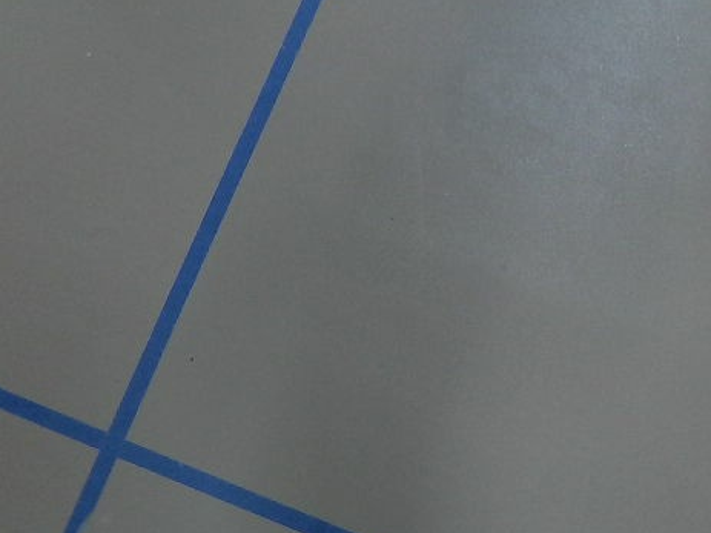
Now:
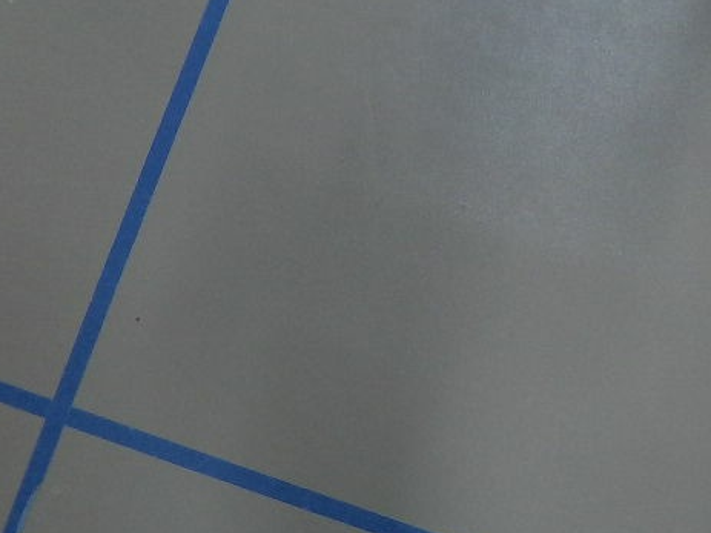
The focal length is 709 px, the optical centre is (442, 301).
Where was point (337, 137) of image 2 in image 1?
[388, 195]
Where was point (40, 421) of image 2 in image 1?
[95, 453]
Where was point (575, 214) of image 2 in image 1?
[610, 278]
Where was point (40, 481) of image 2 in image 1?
[91, 510]
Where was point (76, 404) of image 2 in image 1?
[129, 438]
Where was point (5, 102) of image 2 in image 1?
[78, 148]
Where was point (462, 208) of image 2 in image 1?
[504, 267]
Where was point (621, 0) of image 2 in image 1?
[661, 79]
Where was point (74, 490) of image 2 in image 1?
[123, 520]
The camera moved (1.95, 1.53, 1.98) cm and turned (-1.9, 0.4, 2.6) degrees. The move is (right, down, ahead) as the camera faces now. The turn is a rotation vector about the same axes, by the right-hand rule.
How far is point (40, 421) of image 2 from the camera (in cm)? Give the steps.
Match in image 1: (95, 453)
Lens distortion: small
Corrected for the turn = (95, 453) rotated by (1.9, -0.4, -2.6) degrees = (98, 445)
Disparity in x = 98 - 40 = 58 px
Pixels from centre = 98 - 442 = -344 px
Depth = (focal length * move right - pixels from centre * move ahead) / disparity = (709 * 1.95 - (-344) * 1.98) / 58 = (1382.55 - (-681.12)) / 58 = 2063.67 / 58 = 35.6 cm
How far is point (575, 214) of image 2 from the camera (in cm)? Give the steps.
Match in image 1: (610, 278)
Lens distortion: small
Corrected for the turn = (610, 278) rotated by (1.9, -0.4, -2.6) degrees = (603, 247)
Disparity in y = 247 - 214 = 33 px
Pixels from centre = 247 - 301 = -54 px
Depth = (focal length * move down - pixels from centre * move ahead) / disparity = (709 * 1.53 - (-54) * 1.98) / 33 = (1084.77 - (-106.92)) / 33 = 1191.69 / 33 = 36.1 cm
